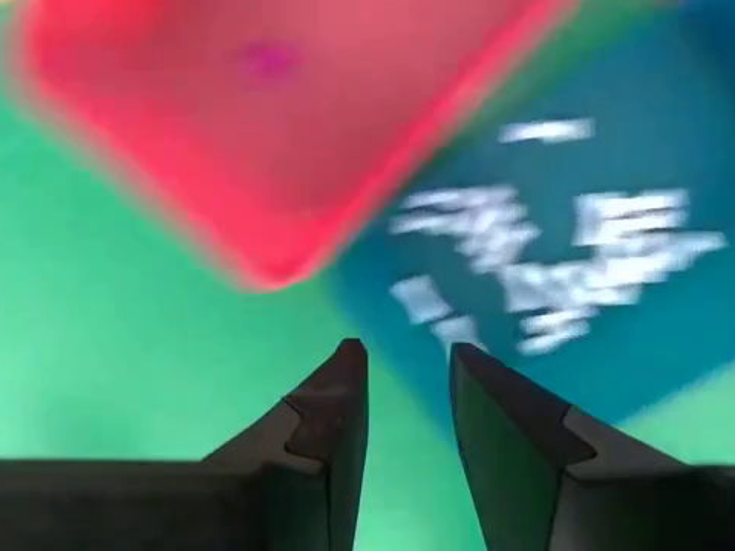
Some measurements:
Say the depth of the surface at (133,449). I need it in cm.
30.8 cm
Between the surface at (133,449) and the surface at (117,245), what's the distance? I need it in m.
0.134 m
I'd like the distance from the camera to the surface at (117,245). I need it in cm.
26.1 cm
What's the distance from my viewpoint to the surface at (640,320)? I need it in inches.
8.9 in
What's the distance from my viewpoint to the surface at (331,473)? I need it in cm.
6.1 cm
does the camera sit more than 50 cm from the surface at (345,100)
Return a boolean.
false
